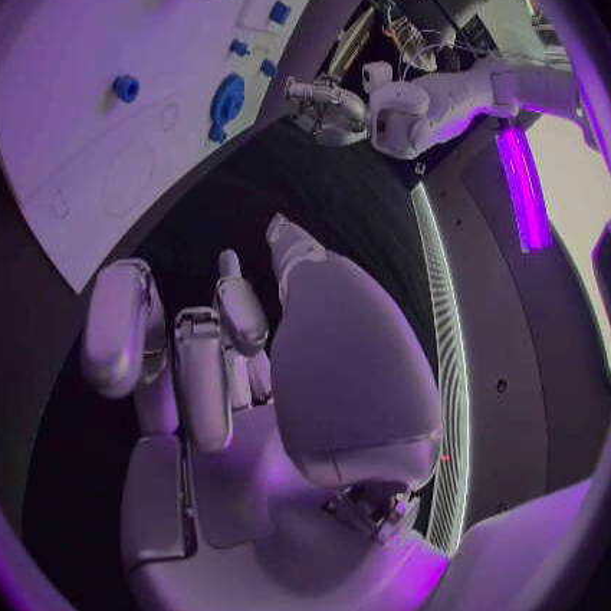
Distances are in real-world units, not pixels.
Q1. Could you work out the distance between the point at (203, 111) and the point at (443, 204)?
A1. 2.756 m

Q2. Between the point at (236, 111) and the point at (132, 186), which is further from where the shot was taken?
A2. The point at (236, 111)

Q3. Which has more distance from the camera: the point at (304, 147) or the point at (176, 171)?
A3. The point at (304, 147)

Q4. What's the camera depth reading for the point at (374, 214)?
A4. 1.377 m

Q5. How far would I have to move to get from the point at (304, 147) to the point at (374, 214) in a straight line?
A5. 0.665 m

